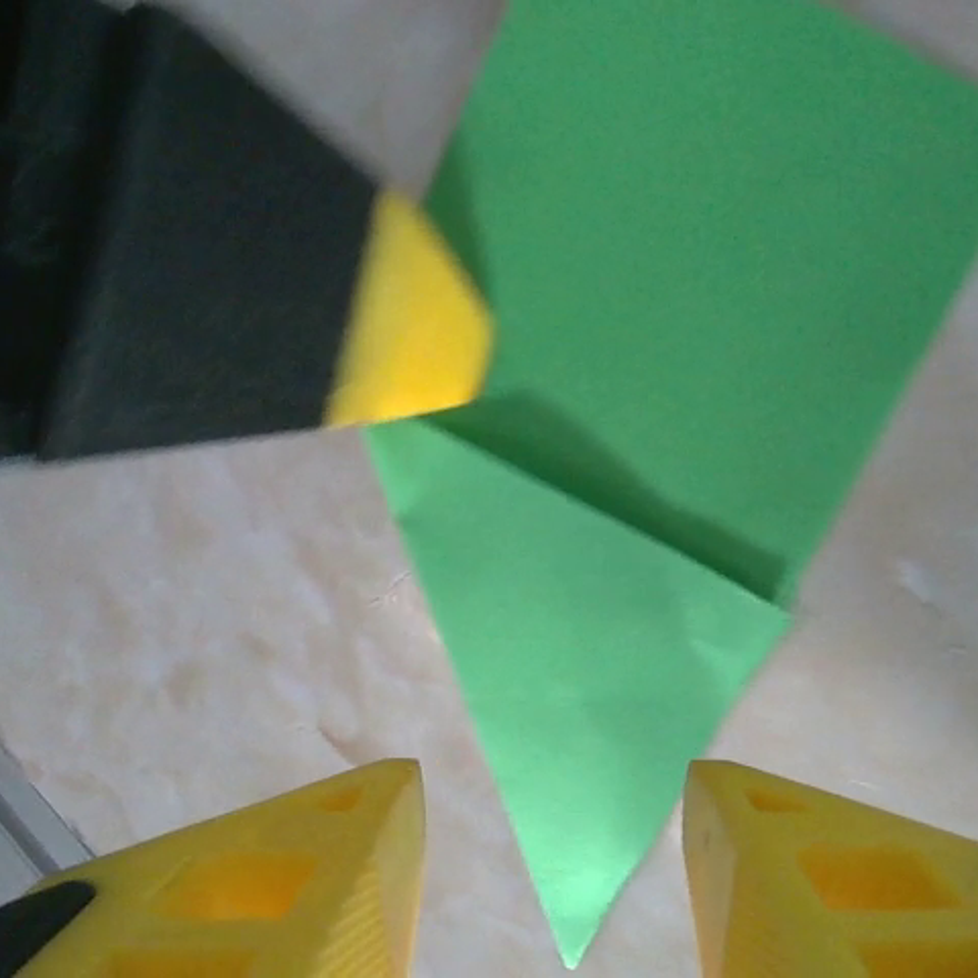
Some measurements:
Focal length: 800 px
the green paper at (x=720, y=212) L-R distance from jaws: 35 mm to the right
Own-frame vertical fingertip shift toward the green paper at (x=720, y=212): up
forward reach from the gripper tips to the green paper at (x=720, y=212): 106 mm
